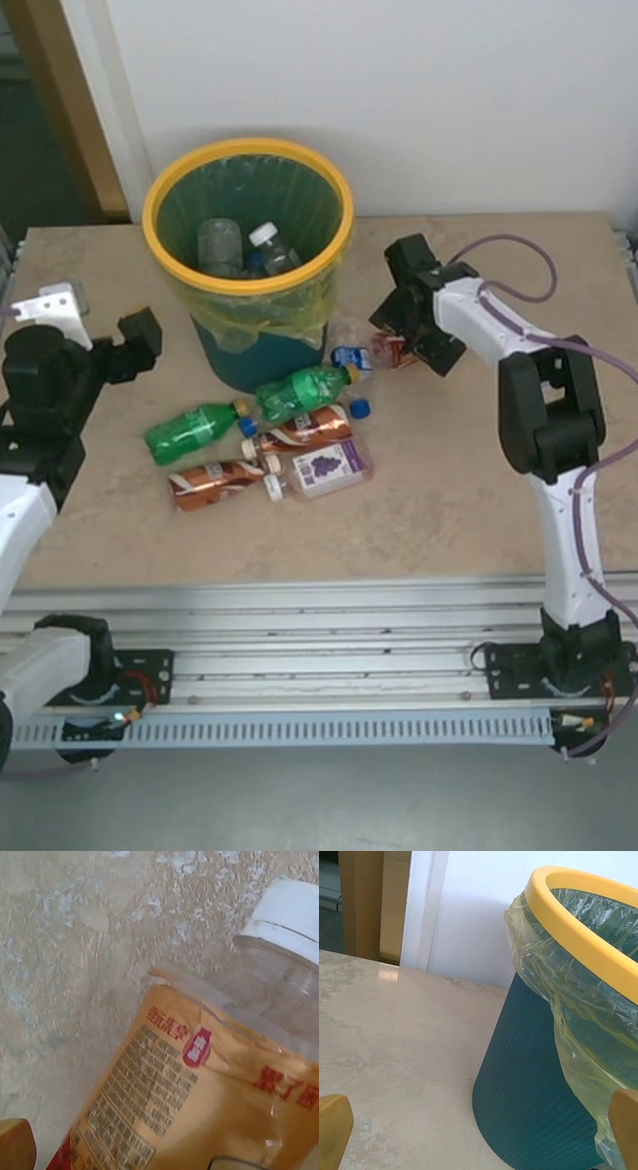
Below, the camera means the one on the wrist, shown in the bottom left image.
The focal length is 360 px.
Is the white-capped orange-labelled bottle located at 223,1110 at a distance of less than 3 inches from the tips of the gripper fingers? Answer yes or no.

Yes

